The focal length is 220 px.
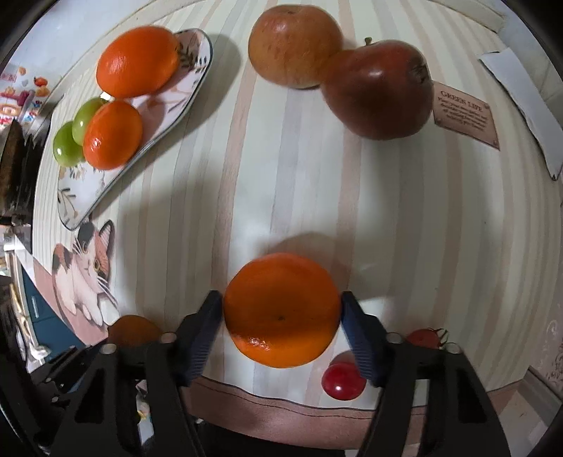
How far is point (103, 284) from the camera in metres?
0.186

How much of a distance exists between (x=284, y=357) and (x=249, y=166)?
12.2cm

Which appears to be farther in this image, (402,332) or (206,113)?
(206,113)

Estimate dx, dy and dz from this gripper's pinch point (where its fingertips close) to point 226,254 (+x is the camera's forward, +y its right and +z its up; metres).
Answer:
(0.020, -0.038, 0.025)

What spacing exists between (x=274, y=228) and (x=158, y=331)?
5.47 inches

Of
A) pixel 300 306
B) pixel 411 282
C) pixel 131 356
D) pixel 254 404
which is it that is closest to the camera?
pixel 131 356

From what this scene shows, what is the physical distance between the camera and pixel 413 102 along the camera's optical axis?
7.6 cm

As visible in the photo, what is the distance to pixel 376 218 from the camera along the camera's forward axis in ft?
0.419

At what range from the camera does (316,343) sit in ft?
0.315

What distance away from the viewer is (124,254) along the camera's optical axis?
0.175 metres

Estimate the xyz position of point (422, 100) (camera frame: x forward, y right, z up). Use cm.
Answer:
(7.5, 7.1, 6.9)

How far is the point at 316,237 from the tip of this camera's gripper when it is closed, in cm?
4.4

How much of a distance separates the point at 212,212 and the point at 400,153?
0.139m

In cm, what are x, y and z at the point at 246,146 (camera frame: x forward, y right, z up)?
(14.5, -2.4, 6.6)

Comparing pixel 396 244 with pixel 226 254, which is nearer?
pixel 396 244

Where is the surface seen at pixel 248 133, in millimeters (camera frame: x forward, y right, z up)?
(144, -23, 77)

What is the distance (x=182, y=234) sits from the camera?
157mm

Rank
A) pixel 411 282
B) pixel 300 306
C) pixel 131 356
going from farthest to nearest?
1. pixel 411 282
2. pixel 300 306
3. pixel 131 356

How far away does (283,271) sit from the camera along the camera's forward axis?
102 millimetres

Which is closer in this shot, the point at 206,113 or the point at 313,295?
the point at 313,295

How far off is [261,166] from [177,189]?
0.236 ft

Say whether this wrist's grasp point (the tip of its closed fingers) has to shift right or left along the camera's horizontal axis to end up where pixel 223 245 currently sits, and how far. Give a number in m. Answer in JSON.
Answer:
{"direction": "left", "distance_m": 0.041}

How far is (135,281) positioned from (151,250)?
4.1 centimetres

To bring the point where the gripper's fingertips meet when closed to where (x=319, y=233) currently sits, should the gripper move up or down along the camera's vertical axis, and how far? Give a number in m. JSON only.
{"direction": "up", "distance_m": 0.040}

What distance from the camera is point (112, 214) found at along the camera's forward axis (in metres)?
0.179

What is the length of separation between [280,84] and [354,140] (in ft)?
0.209

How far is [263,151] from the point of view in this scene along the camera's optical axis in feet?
0.467
